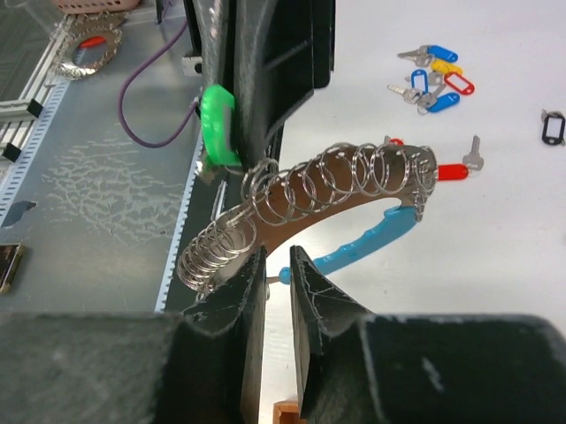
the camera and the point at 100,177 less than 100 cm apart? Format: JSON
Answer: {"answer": true}
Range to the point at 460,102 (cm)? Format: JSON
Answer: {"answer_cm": 48.3}
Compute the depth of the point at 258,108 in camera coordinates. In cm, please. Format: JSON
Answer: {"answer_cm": 11.5}
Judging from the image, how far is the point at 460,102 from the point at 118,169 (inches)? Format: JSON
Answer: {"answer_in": 21.3}
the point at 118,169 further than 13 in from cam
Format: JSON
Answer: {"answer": true}
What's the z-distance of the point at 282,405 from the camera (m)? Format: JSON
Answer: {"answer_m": 0.329}
